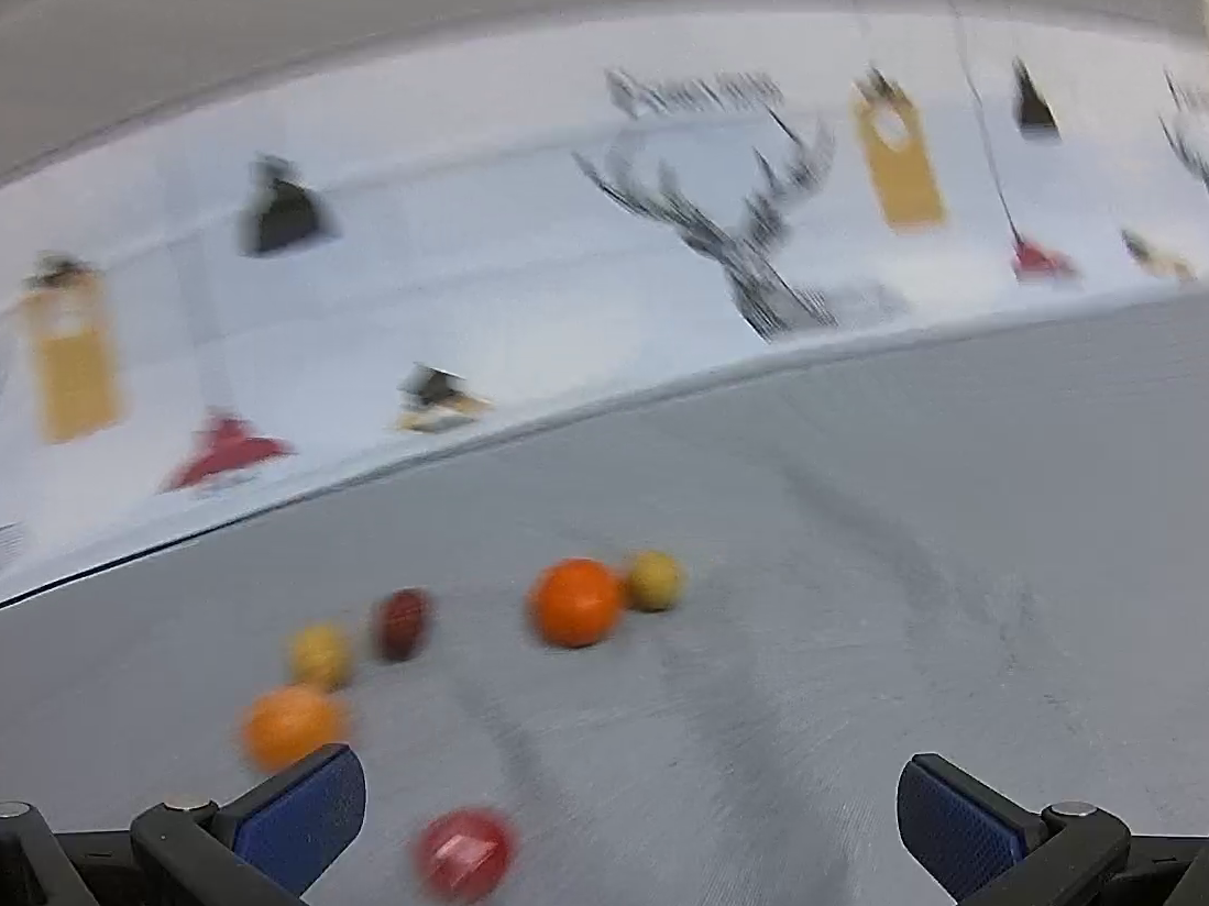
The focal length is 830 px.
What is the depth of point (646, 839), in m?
0.264
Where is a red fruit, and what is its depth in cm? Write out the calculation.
Position in the image: (464, 851)
Opposite edges: (434, 821), (498, 884)
Size in pixels = sqrt((498 - 434)^2 + (884 - 821)^2) = 90 px
Actual size: about 2.9 cm
Depth = focal length * actual size / size in pixels = 830 * 2.9 / 90 = 26.7 cm
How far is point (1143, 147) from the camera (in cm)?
62.1
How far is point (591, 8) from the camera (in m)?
0.474
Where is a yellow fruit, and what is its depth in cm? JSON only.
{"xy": [654, 577], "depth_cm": 34.3}
